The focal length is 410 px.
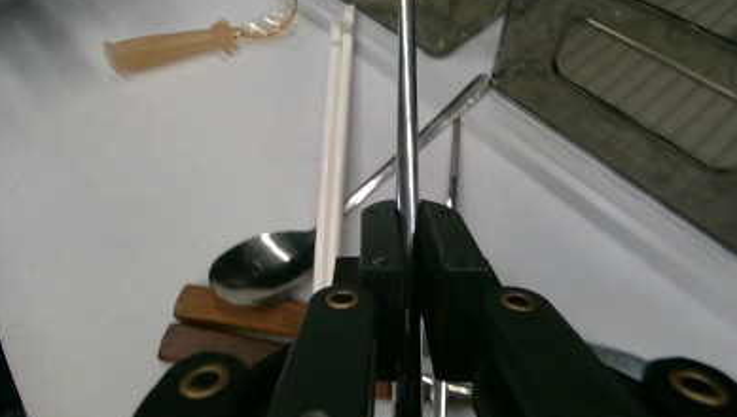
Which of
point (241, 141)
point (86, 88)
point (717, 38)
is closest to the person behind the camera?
point (717, 38)

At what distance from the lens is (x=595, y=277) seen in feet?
0.576

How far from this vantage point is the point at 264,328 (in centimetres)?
16.7

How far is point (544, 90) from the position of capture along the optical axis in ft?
0.660

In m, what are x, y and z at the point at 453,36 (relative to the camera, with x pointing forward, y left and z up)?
(0.241, -0.050, 0.101)

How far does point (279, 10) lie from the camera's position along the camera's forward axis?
0.954ft

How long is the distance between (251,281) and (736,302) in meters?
0.196

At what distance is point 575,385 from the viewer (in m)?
0.052

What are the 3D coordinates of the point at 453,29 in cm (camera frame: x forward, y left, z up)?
(23.6, -4.9, 10.4)

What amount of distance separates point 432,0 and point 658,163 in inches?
5.40

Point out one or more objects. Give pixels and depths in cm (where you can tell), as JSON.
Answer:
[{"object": "spoon", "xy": [262, 266], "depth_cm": 17.3}, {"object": "thin metal chopstick", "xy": [404, 90]}]

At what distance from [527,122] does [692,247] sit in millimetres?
93

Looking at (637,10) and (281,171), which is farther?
(281,171)

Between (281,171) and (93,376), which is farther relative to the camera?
(281,171)

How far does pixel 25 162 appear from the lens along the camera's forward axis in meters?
0.240

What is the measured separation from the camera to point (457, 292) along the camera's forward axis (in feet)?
0.241

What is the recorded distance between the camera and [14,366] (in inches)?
6.95
